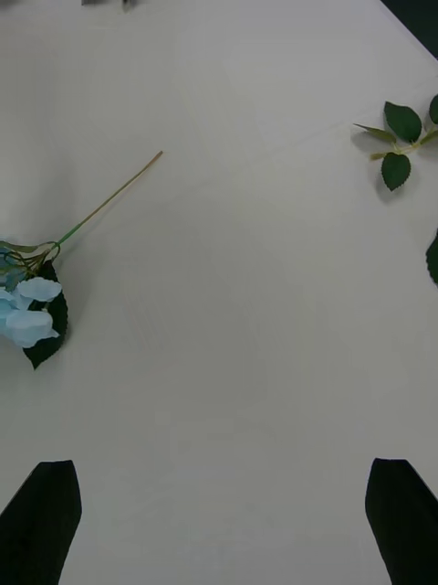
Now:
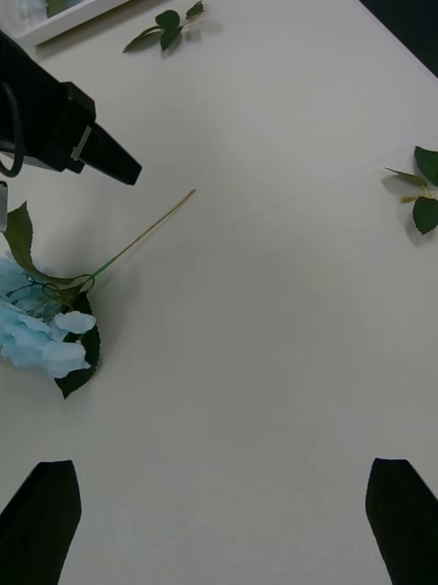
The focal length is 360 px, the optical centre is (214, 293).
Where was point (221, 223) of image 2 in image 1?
[189, 185]
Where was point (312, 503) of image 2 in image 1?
[284, 457]
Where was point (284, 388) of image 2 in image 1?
[255, 348]
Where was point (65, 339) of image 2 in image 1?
[30, 307]
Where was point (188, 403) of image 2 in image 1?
[160, 367]
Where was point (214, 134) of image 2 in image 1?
[181, 93]
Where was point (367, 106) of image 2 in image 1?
[337, 61]
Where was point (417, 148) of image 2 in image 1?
[387, 103]
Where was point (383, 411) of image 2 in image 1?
[353, 366]
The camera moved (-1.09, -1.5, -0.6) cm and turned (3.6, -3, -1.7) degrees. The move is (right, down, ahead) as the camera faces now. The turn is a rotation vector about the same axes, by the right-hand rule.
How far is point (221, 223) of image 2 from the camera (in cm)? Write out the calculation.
Match in image 1: (189, 185)
Lens distortion: small
With the camera's turn undone = (189, 185) rotated by (-3.6, 3, 1.7) degrees = (211, 209)
Parallax in y = 209 − 223 = -14 px
Pixels from centre = 209 − 293 = -84 px
Depth = (focal length × move down − pixels from centre × move ahead) / parallax = (360 × (-1.5) − (-84) × (-0.6)) / (-14) = (-540 − 50.4) / (-14) = -590.4 / (-14) = 42.2 cm
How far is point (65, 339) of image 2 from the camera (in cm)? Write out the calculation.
Match in image 1: (30, 307)
Lens distortion: small
With the camera's turn undone = (30, 307) rotated by (-3.6, 3, 1.7) degrees = (52, 324)
Parallax in y = 324 − 339 = -15 px
Pixels from centre = 324 − 293 = 31 px
Depth = (focal length × move down − pixels from centre × move ahead) / parallax = (360 × (-1.5) − 31 × (-0.6)) / (-15) = (-540 − (-18.6)) / (-15) = -521.4 / (-15) = 34.8 cm
